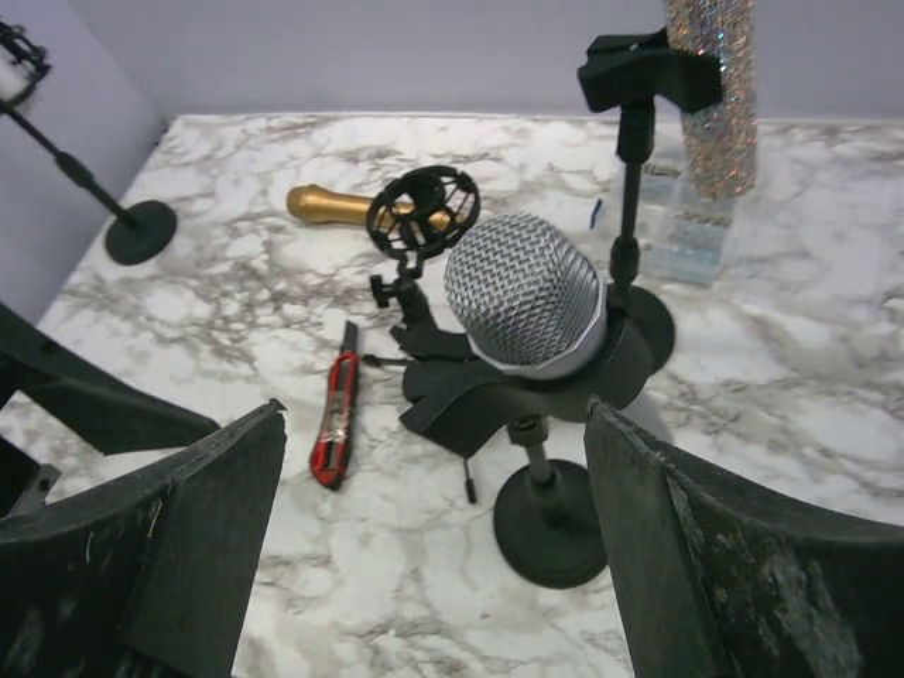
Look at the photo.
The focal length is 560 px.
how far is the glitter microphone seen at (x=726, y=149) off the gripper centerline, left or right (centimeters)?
right: 16.1 cm
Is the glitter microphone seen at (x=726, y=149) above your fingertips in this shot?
yes
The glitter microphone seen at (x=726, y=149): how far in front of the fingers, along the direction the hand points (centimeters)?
approximately 20.2 cm
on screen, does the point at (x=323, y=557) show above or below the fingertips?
below
